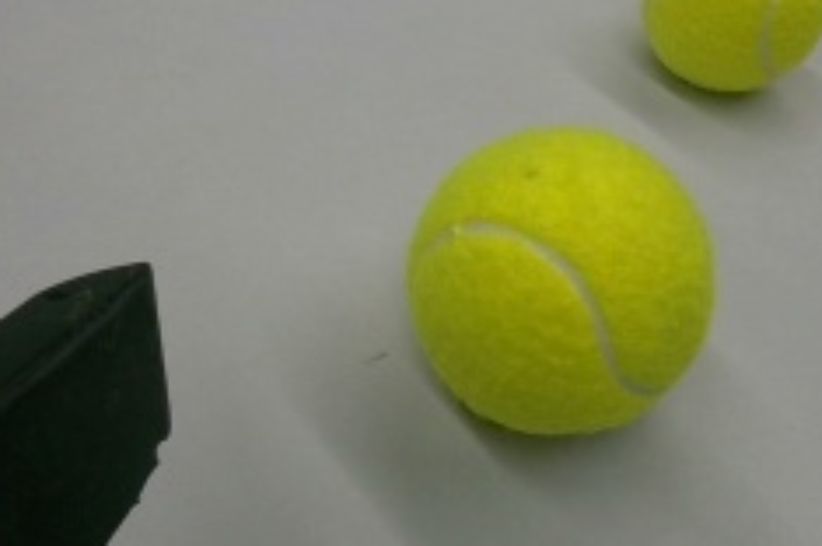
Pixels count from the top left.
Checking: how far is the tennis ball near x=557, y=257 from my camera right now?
The tennis ball near x=557, y=257 sits about 138 millimeters away.
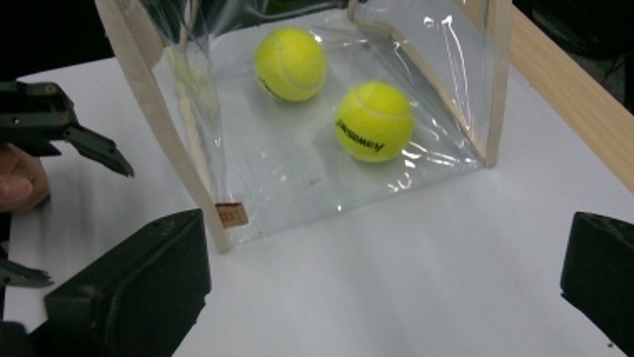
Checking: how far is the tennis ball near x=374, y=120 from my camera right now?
The tennis ball near x=374, y=120 sits about 277 millimeters away.
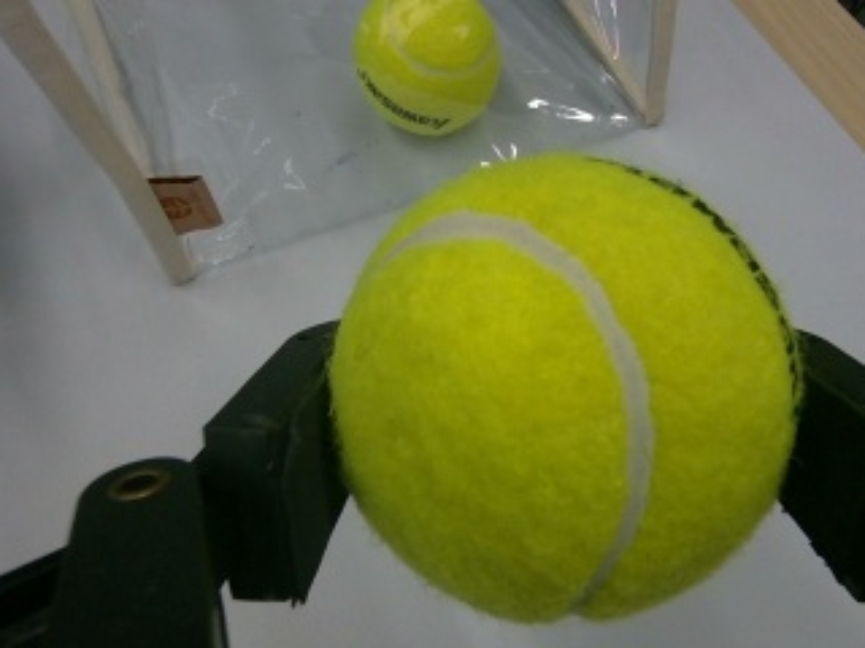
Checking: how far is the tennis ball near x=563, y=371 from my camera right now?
The tennis ball near x=563, y=371 sits about 62 millimeters away.
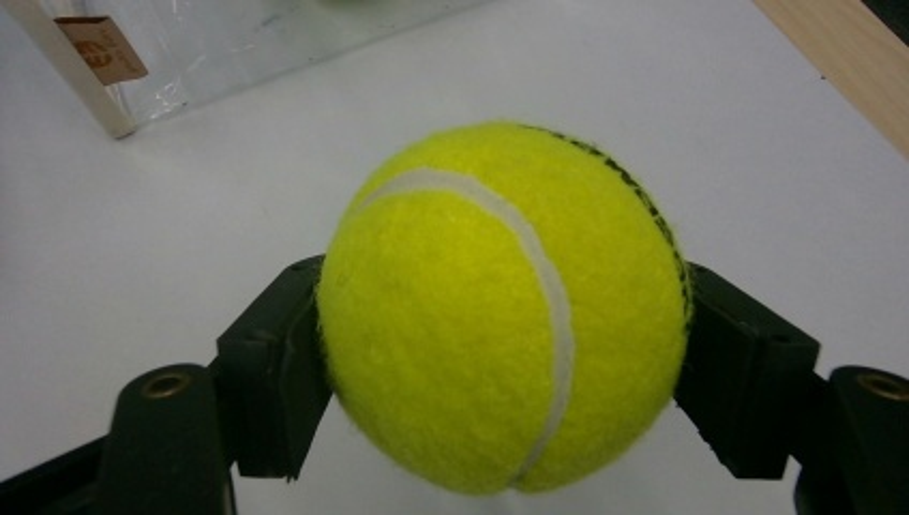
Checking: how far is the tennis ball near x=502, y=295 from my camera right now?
The tennis ball near x=502, y=295 sits about 62 millimeters away.
